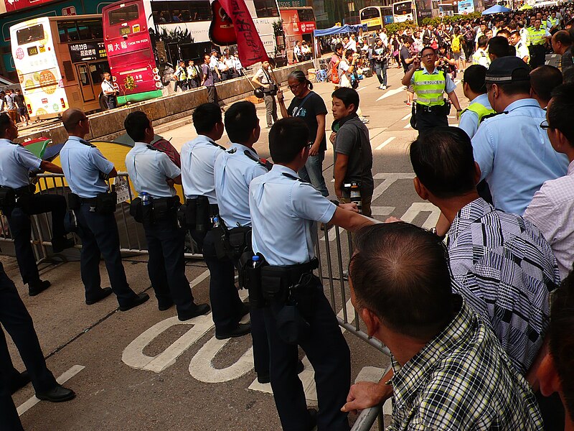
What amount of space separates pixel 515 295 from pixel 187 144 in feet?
10.6

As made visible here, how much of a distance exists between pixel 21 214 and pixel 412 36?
2680 centimetres

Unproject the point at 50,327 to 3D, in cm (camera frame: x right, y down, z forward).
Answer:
(-229, 109, 522)

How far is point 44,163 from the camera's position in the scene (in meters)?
5.61

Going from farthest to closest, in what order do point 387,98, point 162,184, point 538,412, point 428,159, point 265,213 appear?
point 387,98 > point 162,184 > point 265,213 > point 428,159 > point 538,412

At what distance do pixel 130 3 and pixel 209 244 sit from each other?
66.0 ft

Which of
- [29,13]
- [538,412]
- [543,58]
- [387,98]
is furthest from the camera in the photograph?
[29,13]

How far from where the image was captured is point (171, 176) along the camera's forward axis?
476 cm

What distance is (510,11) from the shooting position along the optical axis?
150 ft

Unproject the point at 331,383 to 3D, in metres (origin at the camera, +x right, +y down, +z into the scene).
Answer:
(0.25, 0.92, 2.97)

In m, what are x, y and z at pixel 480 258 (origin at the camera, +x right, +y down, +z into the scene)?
(0.66, 0.15, 1.84)

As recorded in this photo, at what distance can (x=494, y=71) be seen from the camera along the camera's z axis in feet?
11.9

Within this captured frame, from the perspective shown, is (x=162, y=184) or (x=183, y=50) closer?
(x=162, y=184)

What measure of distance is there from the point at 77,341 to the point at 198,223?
5.44 feet

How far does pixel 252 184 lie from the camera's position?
10.0 feet

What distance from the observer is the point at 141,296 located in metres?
5.56

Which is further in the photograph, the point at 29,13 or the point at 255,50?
the point at 29,13

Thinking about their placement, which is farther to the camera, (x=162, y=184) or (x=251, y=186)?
(x=162, y=184)

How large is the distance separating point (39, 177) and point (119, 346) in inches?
123

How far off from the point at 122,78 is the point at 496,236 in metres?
22.5

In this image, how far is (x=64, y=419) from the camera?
3785 mm

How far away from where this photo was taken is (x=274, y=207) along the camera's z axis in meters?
2.86

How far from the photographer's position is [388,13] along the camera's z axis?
54.0m
